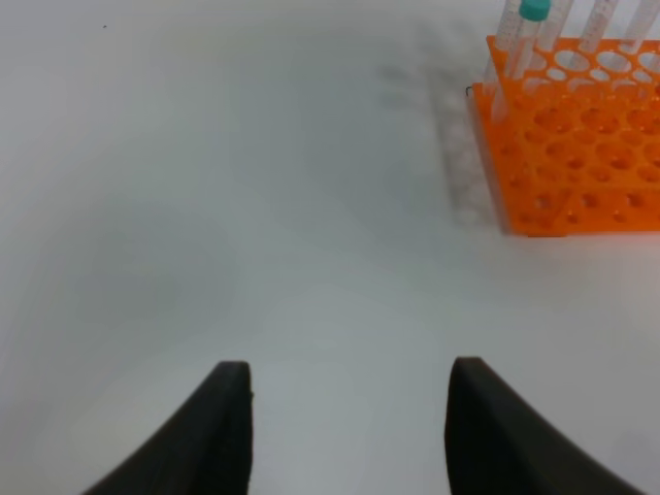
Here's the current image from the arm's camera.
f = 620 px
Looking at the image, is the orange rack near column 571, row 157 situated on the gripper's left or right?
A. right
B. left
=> A. right
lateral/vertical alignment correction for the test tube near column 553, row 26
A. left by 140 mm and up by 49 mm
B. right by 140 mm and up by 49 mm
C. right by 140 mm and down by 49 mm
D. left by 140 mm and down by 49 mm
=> B. right by 140 mm and up by 49 mm
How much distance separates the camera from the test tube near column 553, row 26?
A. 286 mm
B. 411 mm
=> B. 411 mm
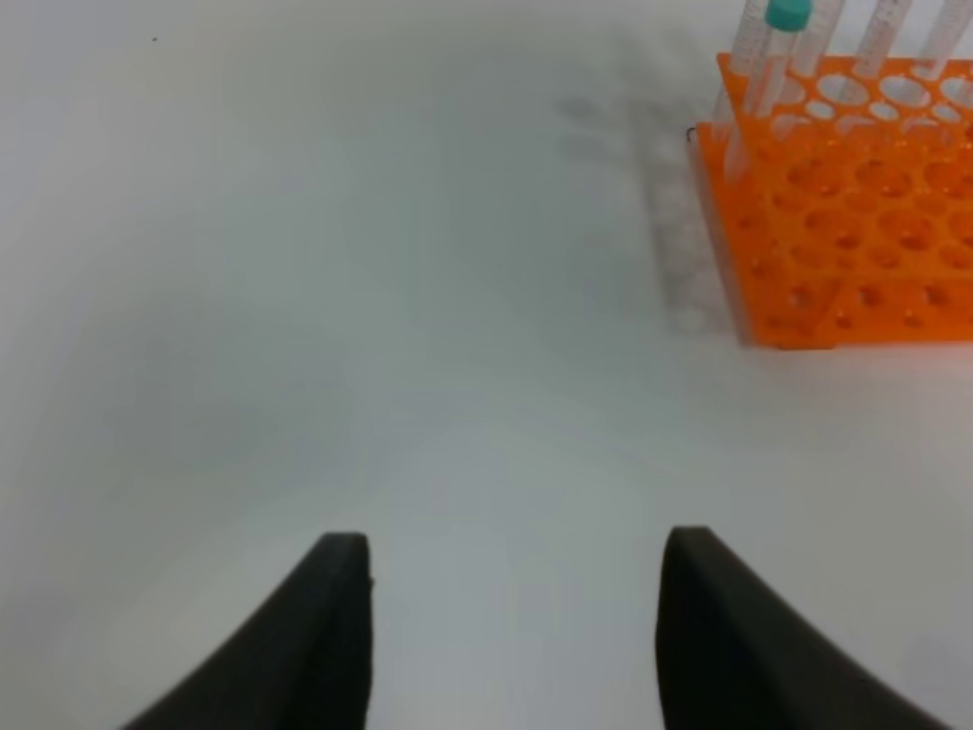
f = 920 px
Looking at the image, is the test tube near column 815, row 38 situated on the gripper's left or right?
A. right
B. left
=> A. right
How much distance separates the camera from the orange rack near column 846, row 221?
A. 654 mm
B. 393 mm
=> B. 393 mm
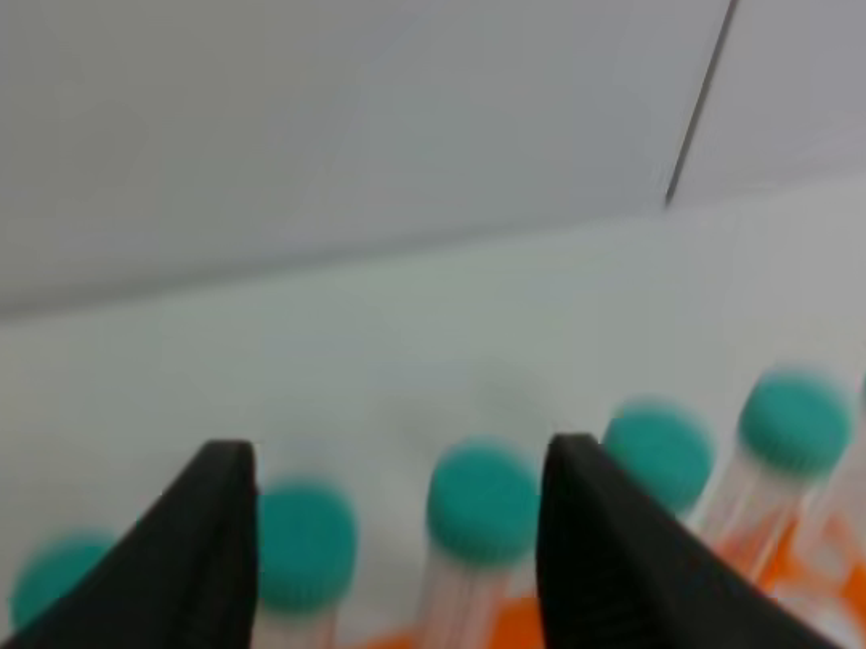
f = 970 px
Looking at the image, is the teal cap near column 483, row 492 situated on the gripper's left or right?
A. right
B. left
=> A. right
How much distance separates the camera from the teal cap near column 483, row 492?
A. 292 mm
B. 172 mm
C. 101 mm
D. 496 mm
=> B. 172 mm
